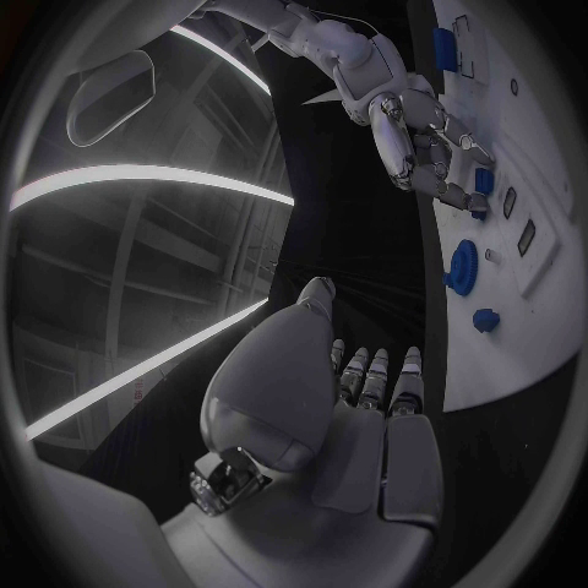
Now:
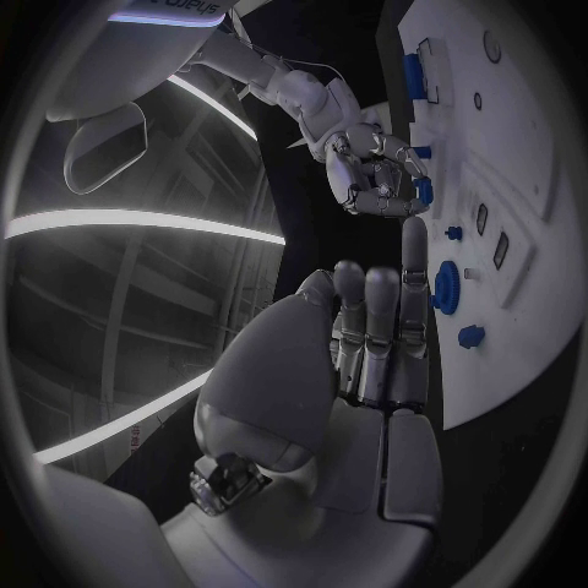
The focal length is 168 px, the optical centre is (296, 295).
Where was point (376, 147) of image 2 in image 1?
moved
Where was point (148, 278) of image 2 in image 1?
[153, 233]
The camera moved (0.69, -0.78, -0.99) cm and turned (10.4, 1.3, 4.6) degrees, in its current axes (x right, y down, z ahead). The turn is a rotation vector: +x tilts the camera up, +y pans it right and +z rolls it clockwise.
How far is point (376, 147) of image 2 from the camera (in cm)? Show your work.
Same point in image 1: it moved, so can't triangulate
Depth by eye ~ 16.4 cm
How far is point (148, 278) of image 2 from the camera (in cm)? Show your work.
Same point in image 1: (153, 233)
Lens distortion: too large to triangulate
Depth by eye ~ 154.5 cm
